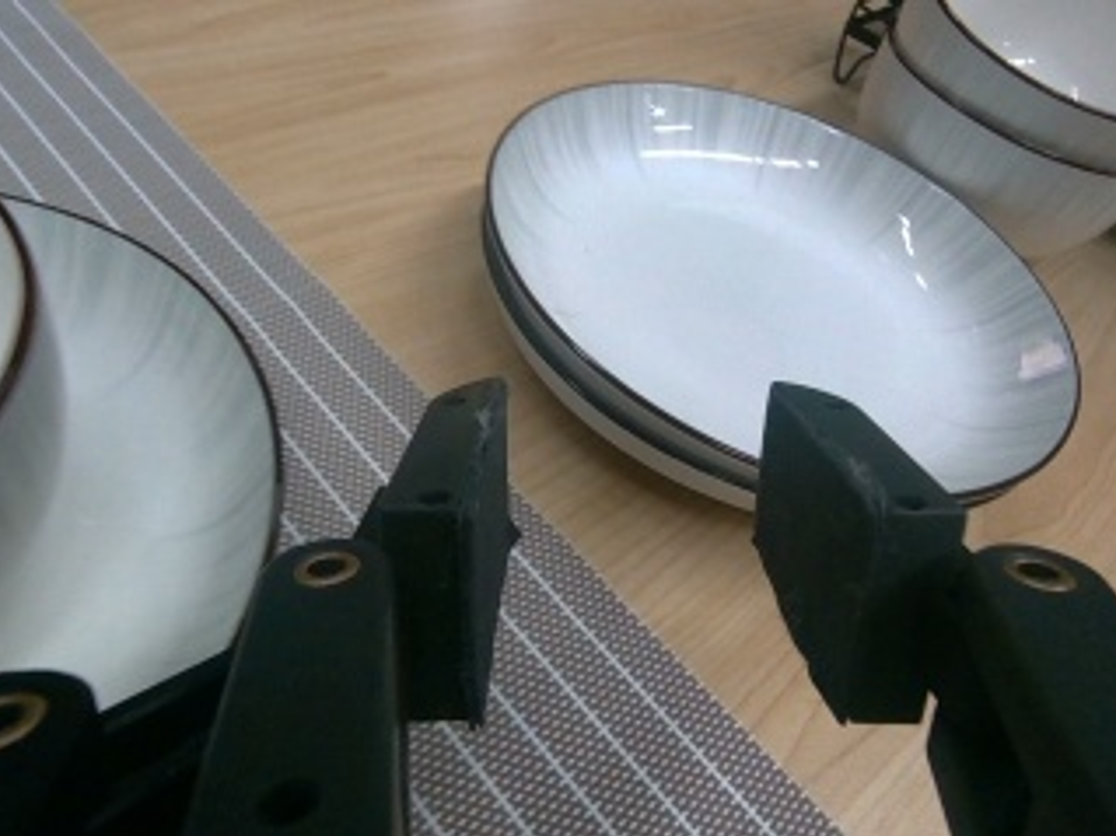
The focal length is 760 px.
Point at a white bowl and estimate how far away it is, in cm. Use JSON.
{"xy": [739, 257], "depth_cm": 26.0}
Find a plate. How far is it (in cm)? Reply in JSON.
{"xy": [117, 606], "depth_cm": 14.7}
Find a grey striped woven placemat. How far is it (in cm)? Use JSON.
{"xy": [610, 753], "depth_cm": 15.9}
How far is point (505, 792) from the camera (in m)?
0.150
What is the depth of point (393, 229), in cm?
25.2
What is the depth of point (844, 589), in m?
0.069
